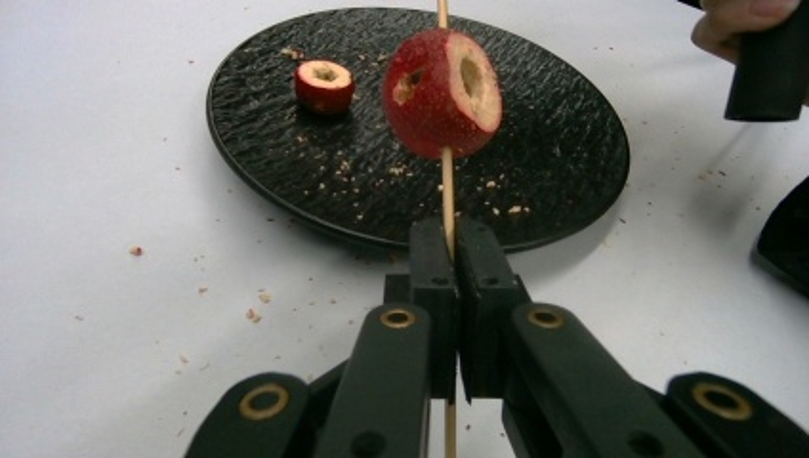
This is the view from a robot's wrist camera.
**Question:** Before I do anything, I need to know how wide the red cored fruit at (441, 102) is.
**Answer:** About 2.5 cm

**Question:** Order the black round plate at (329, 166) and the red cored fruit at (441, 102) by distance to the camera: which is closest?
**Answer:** The red cored fruit

